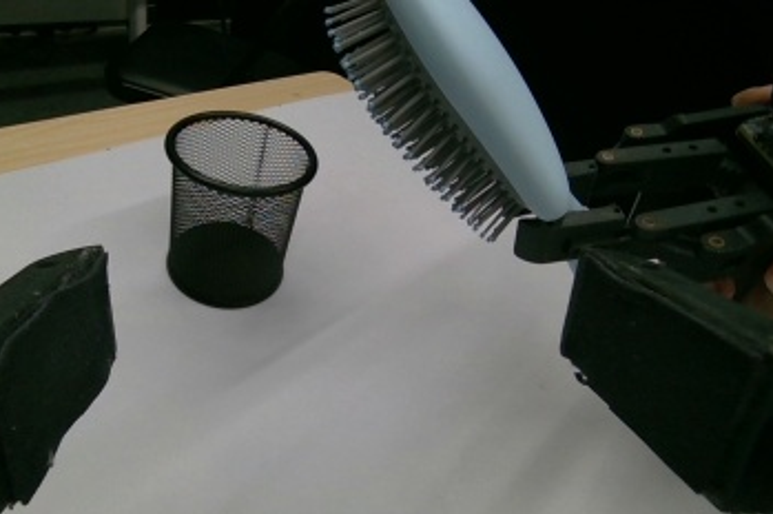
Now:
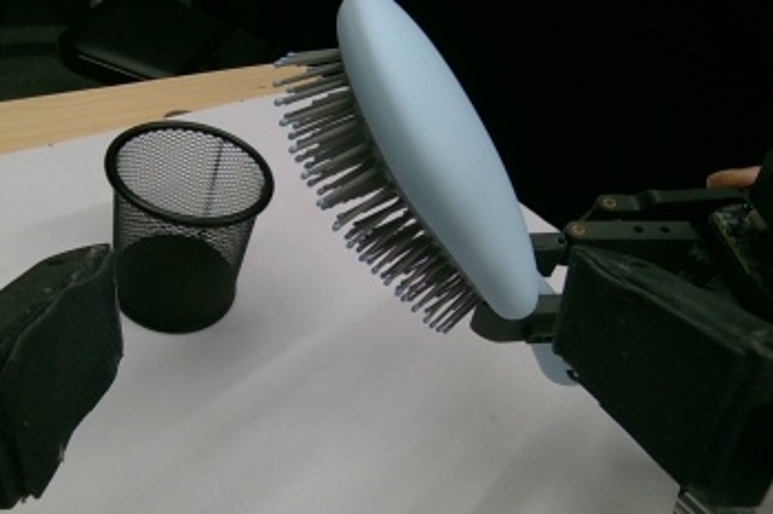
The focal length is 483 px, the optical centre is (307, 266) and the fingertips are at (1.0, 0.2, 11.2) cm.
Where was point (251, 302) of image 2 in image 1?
[299, 278]
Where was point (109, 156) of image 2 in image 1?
[168, 139]
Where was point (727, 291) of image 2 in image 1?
[760, 193]
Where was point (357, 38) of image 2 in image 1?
out of view
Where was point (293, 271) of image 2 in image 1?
[337, 249]
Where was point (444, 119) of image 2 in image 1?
[477, 42]
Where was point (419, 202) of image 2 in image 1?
[463, 110]
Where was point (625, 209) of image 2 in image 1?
[652, 135]
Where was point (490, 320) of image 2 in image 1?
[531, 237]
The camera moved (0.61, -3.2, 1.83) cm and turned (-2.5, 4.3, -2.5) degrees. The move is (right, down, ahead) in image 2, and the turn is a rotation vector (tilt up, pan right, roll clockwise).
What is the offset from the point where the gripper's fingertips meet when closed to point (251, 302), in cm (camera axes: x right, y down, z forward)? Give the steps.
In image 1: (299, 278)
Lens distortion: small
Without the rotation = (299, 278) rotated by (2.5, -4.3, 2.5) degrees = (263, 256)
Parallax in y = 256 - 302 = -46 px
Pixels from centre = 256 - 266 = -10 px
Depth = (focal length * move down - pixels from centre * move ahead) / parallax = (483 * (-3.2) - (-10) * 1.83) / (-46) = (-1545.6 - (-18.3)) / (-46) = -1527.3 / (-46) = 33.2 cm
Right of the camera = (x - centre x) * depth / focal length = (251 - 307) * 33.2 / 483 = -3.8 cm
Down from the camera = (y - centre y) * depth / focal length = (302 - 266) * 33.2 / 483 = 2.5 cm
From the fingertips = (right, down, depth) - fingertips = (-3.8, 2.5, 33.2) - (1.0, 0.2, 11.2) = (-4.8, 2.3, 22.0) cm
Would closing now pinch that exact spot? no
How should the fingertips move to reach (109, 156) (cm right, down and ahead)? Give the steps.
In image 1: (168, 139)
Lens distortion: small
Without the rotation = (168, 139) rotated by (2.5, -4.3, 2.5) degrees = (132, 106)
Parallax in y = 106 - 156 = -50 px
Pixels from centre = 106 - 266 = -160 px
Depth = (focal length * move down - pixels from centre * move ahead) / parallax = (483 * (-3.2) - (-160) * 1.83) / (-50) = (-1545.6 - (-292.8)) / (-50) = -1252.8 / (-50) = 25.1 cm
Right of the camera = (x - centre x) * depth / focal length = (109 - 307) * 25.1 / 483 = -10.3 cm
Down from the camera = (y - centre y) * depth / focal length = (156 - 266) * 25.1 / 483 = -5.7 cm
From the fingertips = (right, down, depth) - fingertips = (-10.3, -5.7, 25.1) - (1.0, 0.2, 11.2) = (-11.3, -5.9, 13.9) cm
Would closing now pinch that exact spot? no
